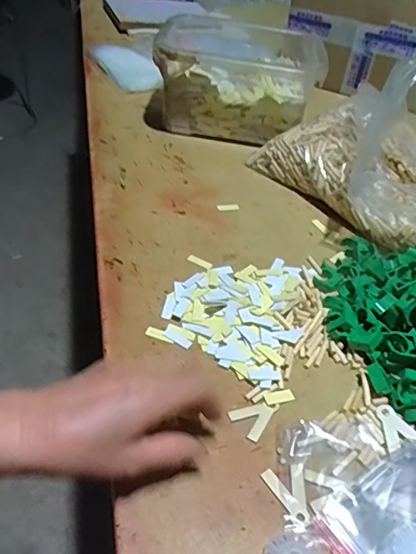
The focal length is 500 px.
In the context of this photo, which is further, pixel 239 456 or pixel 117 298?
pixel 117 298

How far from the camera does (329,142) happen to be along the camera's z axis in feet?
2.07

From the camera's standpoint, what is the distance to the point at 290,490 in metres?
0.36

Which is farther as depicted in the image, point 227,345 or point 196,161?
point 196,161

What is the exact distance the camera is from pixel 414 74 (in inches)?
19.60

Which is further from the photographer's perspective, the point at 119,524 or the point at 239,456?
the point at 239,456

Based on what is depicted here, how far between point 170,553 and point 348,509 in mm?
130

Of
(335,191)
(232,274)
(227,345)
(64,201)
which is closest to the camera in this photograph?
(227,345)

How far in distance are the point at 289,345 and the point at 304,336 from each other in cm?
1.7

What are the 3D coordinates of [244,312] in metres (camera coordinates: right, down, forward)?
(0.035, 0.034, 0.476)

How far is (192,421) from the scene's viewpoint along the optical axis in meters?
0.39

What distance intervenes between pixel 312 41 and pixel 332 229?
342mm

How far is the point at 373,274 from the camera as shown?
1.714 ft

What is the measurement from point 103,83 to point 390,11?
1.587 ft

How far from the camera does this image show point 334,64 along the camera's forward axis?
908 mm

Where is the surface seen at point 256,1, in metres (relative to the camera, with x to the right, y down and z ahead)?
(0.126, -0.716, 1.298)

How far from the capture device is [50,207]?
167.8cm

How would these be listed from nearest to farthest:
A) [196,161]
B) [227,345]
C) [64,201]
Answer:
[227,345] → [196,161] → [64,201]

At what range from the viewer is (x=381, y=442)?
0.39 meters

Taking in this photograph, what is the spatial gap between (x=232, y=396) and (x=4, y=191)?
1498mm

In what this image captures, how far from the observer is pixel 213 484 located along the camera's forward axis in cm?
35.9

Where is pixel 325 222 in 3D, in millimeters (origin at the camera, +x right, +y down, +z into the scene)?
(144, -68, 615)

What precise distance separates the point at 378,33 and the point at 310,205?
40.7 cm
